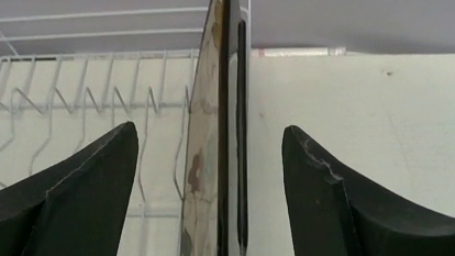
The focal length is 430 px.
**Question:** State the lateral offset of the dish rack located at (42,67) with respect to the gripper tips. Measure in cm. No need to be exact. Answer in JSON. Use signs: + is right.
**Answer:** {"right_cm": -20}

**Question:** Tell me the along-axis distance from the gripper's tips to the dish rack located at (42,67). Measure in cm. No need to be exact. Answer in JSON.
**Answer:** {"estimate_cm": 23}

